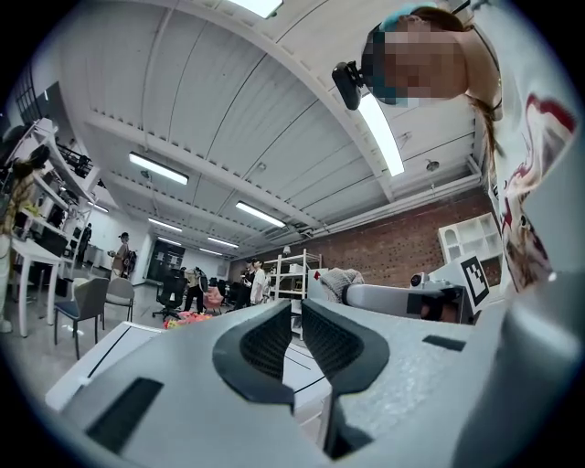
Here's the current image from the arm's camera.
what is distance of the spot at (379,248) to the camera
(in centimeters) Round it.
about 265 centimeters

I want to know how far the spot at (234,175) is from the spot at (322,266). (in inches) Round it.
about 118 inches

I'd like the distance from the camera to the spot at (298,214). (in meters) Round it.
about 3.38 meters

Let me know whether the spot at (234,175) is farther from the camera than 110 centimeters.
yep

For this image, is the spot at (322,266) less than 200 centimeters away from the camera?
nope

